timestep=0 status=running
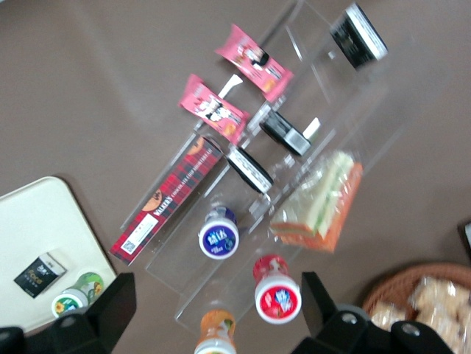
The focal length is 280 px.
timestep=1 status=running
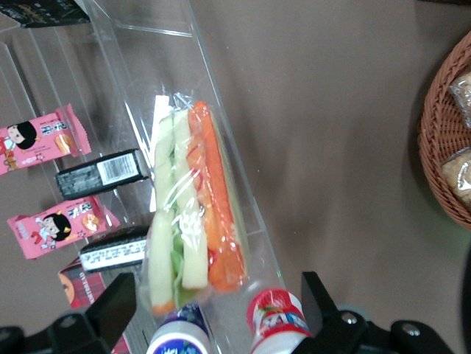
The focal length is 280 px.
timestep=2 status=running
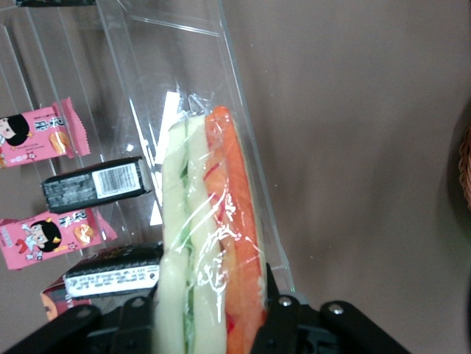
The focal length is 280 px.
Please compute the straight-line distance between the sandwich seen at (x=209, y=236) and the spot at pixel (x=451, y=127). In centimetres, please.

~35.1 centimeters.

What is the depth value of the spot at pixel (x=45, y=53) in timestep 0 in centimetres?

~50.9 centimeters.

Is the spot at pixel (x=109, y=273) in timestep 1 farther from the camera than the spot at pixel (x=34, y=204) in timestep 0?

No.

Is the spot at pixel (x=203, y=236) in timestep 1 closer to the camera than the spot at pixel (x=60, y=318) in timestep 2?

No.

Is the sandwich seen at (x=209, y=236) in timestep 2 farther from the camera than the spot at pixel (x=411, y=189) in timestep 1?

No.

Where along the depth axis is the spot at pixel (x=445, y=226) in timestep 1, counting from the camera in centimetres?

~40.8 centimeters.

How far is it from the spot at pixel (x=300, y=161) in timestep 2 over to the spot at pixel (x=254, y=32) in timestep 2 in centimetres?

~15.9 centimeters.

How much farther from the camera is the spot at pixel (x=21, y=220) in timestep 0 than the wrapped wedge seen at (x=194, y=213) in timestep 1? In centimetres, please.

38.4 centimeters.

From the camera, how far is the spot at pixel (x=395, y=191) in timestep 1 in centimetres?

~40.0 centimeters.

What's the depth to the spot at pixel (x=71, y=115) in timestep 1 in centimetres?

~32.0 centimeters.

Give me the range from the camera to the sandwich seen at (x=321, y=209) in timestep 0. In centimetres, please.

~31.7 centimeters.

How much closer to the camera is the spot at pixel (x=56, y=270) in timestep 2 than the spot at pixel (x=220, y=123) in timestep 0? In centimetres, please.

9.8 centimeters.

